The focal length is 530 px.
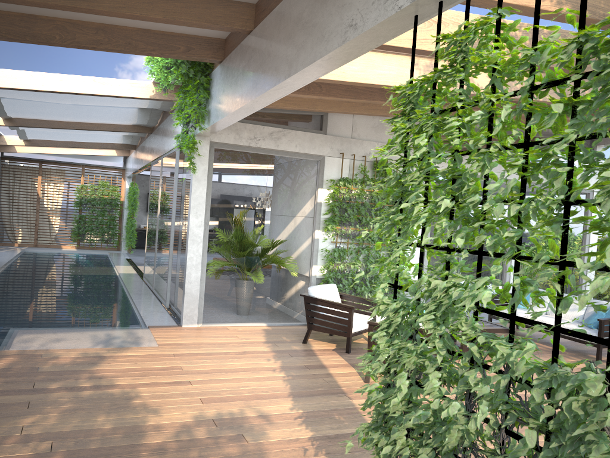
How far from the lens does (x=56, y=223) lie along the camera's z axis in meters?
19.6

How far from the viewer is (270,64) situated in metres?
4.48

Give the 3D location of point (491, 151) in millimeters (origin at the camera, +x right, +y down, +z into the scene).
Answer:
(729, -303, 2061)

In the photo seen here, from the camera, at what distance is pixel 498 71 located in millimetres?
2169

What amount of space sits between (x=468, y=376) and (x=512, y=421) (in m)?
0.22

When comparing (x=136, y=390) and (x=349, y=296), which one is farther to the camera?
(x=349, y=296)

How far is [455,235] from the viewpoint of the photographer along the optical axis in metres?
2.23

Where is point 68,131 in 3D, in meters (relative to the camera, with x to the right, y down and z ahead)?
(-5.77, -2.37, 12.88)

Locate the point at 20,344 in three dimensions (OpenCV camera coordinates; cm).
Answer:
(-322, 131, 599)

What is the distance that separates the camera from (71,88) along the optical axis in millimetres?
7949

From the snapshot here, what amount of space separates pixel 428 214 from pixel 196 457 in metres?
2.34

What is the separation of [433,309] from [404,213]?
609 mm

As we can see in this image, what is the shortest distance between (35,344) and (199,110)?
11.0 feet

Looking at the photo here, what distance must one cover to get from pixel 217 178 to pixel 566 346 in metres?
5.86

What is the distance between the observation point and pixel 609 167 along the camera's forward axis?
1651mm

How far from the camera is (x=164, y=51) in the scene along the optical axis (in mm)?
5920

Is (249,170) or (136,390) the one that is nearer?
(136,390)

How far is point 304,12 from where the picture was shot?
3.84 m

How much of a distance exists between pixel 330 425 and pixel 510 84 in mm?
4846

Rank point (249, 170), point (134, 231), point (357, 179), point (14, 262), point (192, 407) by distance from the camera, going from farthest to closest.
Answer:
point (134, 231), point (14, 262), point (357, 179), point (249, 170), point (192, 407)

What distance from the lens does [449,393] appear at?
221 centimetres

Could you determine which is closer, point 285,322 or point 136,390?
point 136,390

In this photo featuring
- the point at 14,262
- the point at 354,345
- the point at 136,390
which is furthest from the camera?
the point at 14,262
